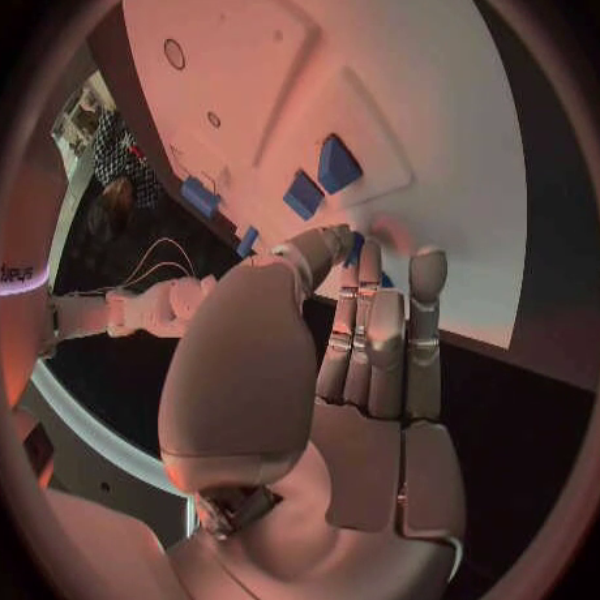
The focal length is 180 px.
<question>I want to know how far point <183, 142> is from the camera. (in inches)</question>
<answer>Around 5.3in</answer>
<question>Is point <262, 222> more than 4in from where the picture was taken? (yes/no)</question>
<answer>Yes</answer>
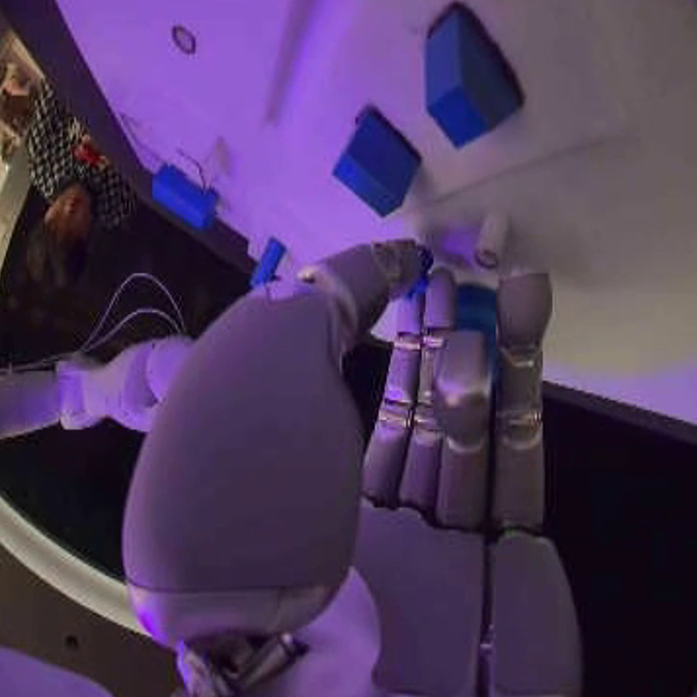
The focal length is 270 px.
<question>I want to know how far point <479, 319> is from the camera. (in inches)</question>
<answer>Around 4.8in</answer>
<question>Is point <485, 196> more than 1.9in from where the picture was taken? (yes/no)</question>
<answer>Yes</answer>
